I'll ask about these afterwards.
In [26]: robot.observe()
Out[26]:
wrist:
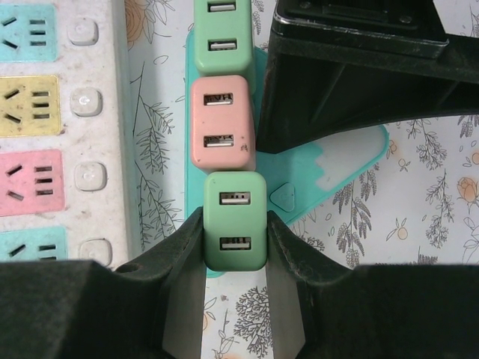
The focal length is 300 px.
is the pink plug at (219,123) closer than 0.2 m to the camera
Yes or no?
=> Yes.
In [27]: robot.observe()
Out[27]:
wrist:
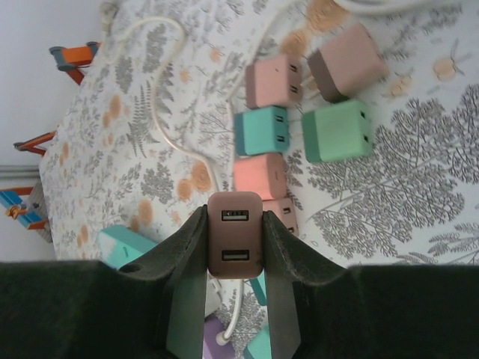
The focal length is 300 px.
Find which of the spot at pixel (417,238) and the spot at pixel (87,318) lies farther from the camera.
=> The spot at pixel (417,238).
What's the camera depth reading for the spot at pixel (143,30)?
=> About 0.433 m.
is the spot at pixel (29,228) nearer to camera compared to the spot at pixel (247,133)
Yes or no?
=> No.
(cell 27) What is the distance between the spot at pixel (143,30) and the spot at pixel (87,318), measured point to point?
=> About 0.482 m.
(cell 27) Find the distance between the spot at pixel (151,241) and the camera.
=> About 0.442 m.
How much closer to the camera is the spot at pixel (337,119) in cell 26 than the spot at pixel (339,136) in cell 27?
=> 0.085 m.
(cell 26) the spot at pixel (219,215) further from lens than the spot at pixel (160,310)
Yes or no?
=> Yes.
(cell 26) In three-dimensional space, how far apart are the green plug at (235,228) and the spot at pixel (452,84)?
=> About 0.090 m.
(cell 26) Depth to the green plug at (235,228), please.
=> About 0.117 m.
